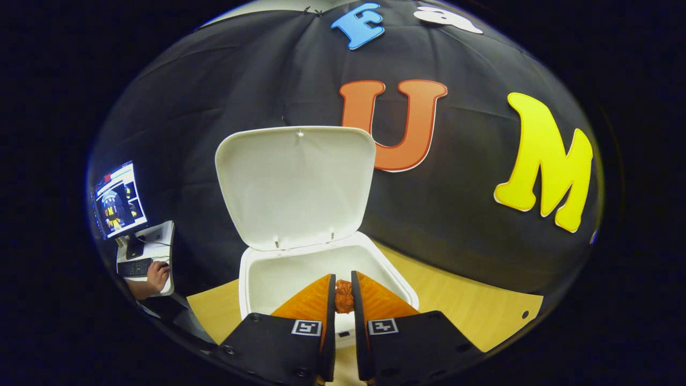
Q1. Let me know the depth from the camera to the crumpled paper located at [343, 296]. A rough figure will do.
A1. 104 mm

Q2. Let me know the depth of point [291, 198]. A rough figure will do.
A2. 213 mm

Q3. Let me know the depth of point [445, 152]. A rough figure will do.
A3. 346 mm

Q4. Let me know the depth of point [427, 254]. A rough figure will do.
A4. 481 mm

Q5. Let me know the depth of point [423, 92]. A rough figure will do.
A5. 331 mm

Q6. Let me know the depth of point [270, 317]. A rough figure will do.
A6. 65 mm

